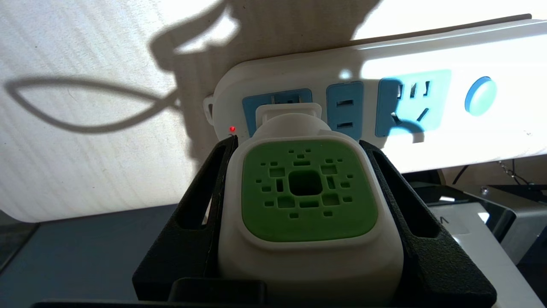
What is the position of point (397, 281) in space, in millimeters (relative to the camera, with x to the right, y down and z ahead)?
(31, 31, 69)

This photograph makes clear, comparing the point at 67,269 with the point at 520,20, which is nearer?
the point at 520,20

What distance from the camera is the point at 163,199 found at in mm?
220

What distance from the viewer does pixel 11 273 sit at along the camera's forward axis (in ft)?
3.644

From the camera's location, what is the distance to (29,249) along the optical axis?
116.7 cm

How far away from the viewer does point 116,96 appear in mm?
164

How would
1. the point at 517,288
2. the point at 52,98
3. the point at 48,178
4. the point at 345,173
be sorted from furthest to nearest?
1. the point at 517,288
2. the point at 48,178
3. the point at 52,98
4. the point at 345,173

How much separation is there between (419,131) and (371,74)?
0.148ft

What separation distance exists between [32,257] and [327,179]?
153.2cm

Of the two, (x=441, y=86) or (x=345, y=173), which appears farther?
(x=441, y=86)

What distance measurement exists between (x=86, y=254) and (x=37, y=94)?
1.260m

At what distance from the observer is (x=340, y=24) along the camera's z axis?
0.474 ft

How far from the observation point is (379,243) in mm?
69

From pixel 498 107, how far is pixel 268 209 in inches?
5.69

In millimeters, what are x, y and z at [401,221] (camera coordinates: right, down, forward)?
(37, 19, 79)

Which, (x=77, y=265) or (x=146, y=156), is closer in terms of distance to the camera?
(x=146, y=156)

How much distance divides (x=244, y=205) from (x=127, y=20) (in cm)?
12.5

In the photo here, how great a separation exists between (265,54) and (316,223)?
0.111 metres

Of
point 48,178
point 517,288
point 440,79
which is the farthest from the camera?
point 517,288

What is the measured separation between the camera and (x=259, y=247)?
68 mm

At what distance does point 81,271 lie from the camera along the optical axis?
1094 millimetres

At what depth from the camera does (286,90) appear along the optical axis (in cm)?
13.9

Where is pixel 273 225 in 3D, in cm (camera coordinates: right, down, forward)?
(0.0, 1.8, 7.1)
